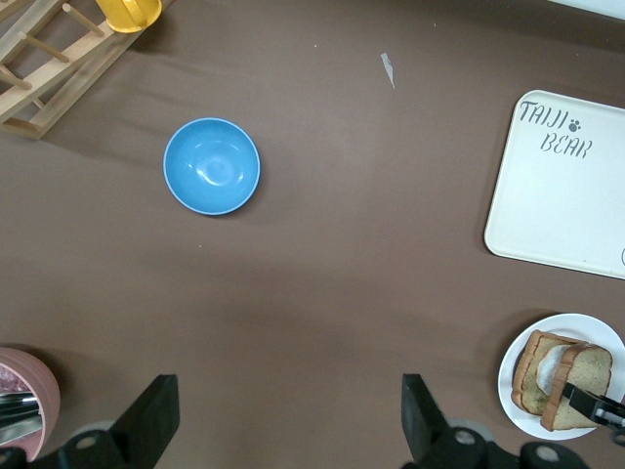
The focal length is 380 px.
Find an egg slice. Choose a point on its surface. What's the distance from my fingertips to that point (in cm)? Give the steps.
Where the fingertips would meet: at (292, 381), depth ≈ 16.4 cm
Egg slice: at (550, 362), depth ≈ 60.2 cm
Forward = object depth - fingertip depth = 60.2 - 16.4 = 43.8 cm
Right of the fingertips ≈ 38.6 cm
Down from the fingertips ≈ 13.6 cm
Distance = √(forward² + right² + down²) = √(43.8² + 38.6² + 13.6²) = 59.9 cm
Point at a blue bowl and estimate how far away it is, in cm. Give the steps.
Pixel: (211, 161)
Edges: (177, 131), (246, 200)
Apparent size = √((246 - 177)² + (200 - 131)²) = 98 px
Real size ≈ 13.4 cm
Depth = focal length · real size / apparent size = 380 · 13.4 / 98 = 52.0 cm
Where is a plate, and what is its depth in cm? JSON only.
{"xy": [578, 326], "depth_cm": 61.1}
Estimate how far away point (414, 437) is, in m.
0.128
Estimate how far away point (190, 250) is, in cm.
59.1
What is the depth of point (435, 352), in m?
0.631
